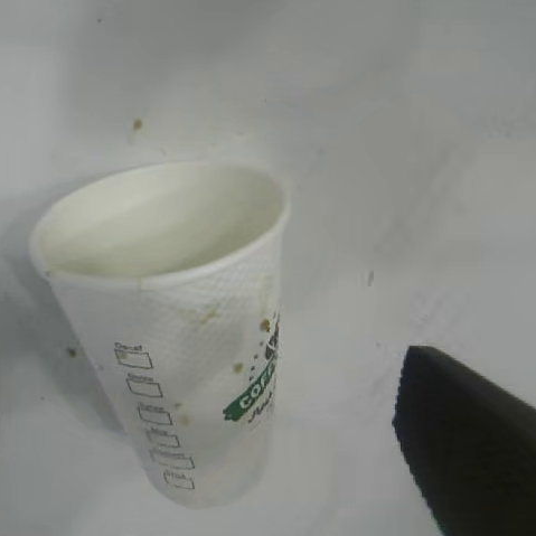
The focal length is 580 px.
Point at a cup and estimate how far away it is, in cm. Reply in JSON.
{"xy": [158, 256], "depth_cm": 22.3}
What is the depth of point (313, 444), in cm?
29.3
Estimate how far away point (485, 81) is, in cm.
19.4
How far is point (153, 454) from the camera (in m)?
0.207
